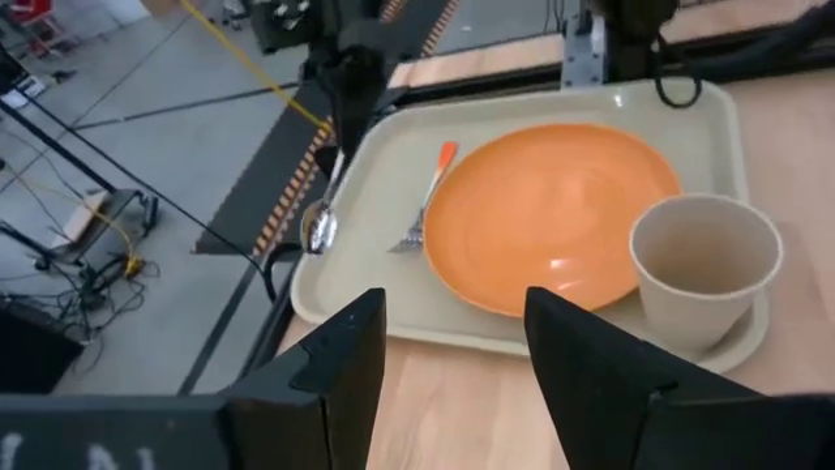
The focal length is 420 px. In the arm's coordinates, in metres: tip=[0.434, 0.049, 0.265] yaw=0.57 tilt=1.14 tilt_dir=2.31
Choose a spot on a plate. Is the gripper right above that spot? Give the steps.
Plate: at (548, 214)
Going straight down, the gripper lands: below the image
Gap right in the image ~ 0.044 m
Gap up in the image ~ 0.264 m
Image right, in the arm's axes = (cos(yaw), sin(yaw)) = (cos(0.57), sin(0.57)) = (0.842, 0.540)
Image up, in the arm's axes = (-sin(yaw), cos(yaw)) = (-0.540, 0.842)
Move = gap right * image right + gap up * image up = 0.044 * (0.842, 0.540) + 0.264 * (-0.540, 0.842) = (-0.106, 0.246) m
Target = tip + move = (0.434, 0.049) + (-0.106, 0.246) = (0.328, 0.295) m
Distance to move = sqrt((-0.106)**2 + 0.246**2) = 0.268 m
Lined up (within 0.02 m)? 0.268 >= 0.02, so no
